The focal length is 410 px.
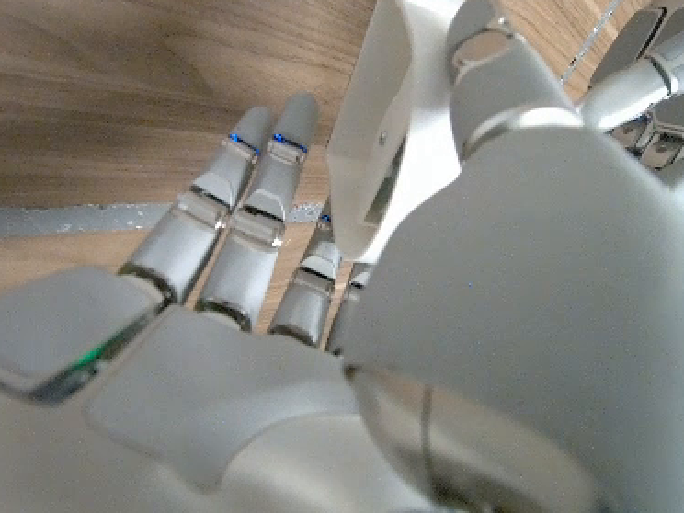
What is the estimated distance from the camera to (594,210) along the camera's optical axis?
0.210 feet

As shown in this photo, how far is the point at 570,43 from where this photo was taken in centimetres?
46.5

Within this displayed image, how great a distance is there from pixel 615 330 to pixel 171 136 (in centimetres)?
23.5

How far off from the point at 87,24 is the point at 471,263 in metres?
0.199

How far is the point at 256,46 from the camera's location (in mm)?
232

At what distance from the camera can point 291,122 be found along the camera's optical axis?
0.149 m

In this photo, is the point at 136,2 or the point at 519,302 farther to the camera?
the point at 136,2

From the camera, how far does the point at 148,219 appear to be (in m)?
0.257

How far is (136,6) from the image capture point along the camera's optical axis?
0.183 meters

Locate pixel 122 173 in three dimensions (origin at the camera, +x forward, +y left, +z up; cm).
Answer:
(22.8, 12.7, 4.4)

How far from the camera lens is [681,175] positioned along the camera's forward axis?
0.692ft

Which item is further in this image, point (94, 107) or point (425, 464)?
point (94, 107)

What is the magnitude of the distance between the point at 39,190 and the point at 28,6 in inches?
3.28

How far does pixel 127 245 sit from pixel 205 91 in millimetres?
106

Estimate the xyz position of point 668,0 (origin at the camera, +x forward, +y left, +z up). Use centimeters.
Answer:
(23.7, -18.4, 13.4)

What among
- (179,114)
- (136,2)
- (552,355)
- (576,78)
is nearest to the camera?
(552,355)

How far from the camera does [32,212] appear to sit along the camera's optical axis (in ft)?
0.685

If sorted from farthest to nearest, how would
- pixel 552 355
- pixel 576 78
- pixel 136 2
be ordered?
pixel 576 78, pixel 136 2, pixel 552 355

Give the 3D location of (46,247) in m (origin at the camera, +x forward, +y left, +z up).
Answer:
(0.225, 0.169, 0.005)

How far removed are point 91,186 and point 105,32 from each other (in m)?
0.078

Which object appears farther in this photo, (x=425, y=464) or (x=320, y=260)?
(x=320, y=260)

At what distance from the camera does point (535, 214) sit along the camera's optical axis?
0.066 metres

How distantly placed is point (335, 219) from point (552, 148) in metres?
0.094
